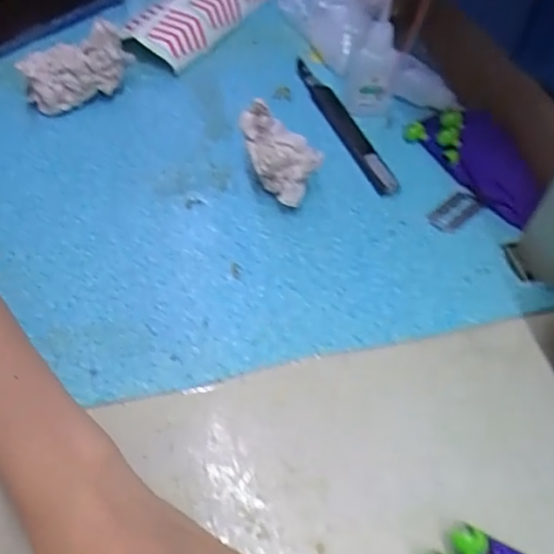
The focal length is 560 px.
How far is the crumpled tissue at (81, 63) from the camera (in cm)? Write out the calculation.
Edge pixels: (27, 100), (125, 51)
True span across the line of sight ~ 8.5 cm
Span in the image = sqrt((125 - 27)**2 + (100 - 51)**2) = 110 px
Distance from the camera = focal length * true span / span in the image = 560 * 8.5 / 110 = 43.3 cm
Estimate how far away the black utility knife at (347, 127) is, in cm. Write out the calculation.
Edge pixels: (296, 60), (393, 194)
True span across the line of sight ~ 12.6 cm
Span in the image = sqrt((393 - 296)**2 + (194 - 60)**2) = 165 px
Distance from the camera = focal length * true span / span in the image = 560 * 12.6 / 165 = 42.8 cm
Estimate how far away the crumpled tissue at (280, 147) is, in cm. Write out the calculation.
Edge pixels: (239, 122), (307, 184)
True span across the line of sight ~ 6.0 cm
Span in the image = sqrt((307 - 239)**2 + (184 - 122)**2) = 92 px
Distance from the camera = focal length * true span / span in the image = 560 * 6.0 / 92 = 36.5 cm
